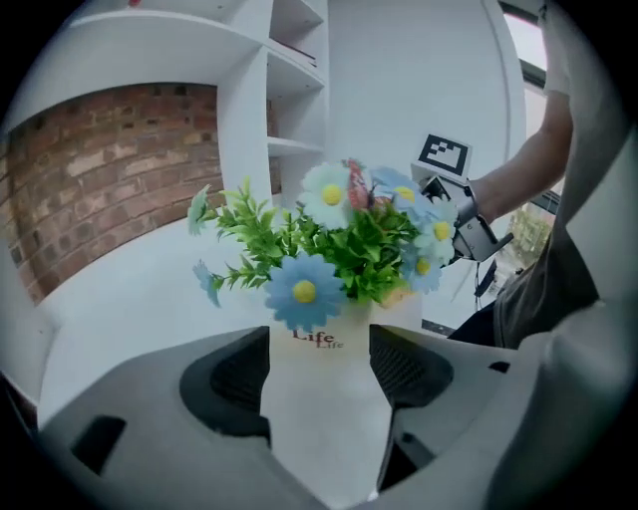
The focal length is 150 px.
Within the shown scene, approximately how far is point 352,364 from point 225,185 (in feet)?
1.85

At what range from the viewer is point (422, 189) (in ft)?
0.48

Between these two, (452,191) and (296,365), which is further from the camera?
(296,365)

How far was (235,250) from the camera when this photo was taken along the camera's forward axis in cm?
33.4

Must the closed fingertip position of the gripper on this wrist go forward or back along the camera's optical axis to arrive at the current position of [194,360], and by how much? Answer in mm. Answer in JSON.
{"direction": "back", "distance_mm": 72}

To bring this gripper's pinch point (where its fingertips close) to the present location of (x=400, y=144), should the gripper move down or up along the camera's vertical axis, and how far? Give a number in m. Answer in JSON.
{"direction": "up", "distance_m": 0.389}

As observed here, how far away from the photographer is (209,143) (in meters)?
0.39

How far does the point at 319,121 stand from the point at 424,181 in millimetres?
504

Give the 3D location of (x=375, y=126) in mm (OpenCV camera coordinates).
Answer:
(177, -405, 373)

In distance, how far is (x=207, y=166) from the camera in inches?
16.55

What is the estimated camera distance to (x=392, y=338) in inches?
2.58

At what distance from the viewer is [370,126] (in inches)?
14.97

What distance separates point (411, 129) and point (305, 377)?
0.61 metres

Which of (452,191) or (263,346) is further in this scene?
(452,191)

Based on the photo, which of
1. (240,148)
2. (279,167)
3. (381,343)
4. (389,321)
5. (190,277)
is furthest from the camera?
(279,167)

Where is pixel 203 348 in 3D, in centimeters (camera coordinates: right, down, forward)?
(-4.8, 3.9, 4.7)

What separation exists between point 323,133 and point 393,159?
0.861 ft

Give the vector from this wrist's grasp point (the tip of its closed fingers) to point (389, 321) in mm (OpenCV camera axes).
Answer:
(88, 40, 76)

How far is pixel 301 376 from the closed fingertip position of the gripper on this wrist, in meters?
0.08

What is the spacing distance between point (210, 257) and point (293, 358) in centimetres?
29.7

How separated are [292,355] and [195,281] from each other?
23.8cm

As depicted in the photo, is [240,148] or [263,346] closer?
[263,346]

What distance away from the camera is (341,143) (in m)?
0.45

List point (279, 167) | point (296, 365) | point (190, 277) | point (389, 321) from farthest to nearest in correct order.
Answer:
point (279, 167) → point (190, 277) → point (389, 321) → point (296, 365)

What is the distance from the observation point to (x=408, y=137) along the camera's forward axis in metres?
0.35

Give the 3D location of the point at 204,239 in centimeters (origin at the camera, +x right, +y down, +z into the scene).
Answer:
(-32.0, -4.0, 36.0)

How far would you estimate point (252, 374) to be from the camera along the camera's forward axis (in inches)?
2.39
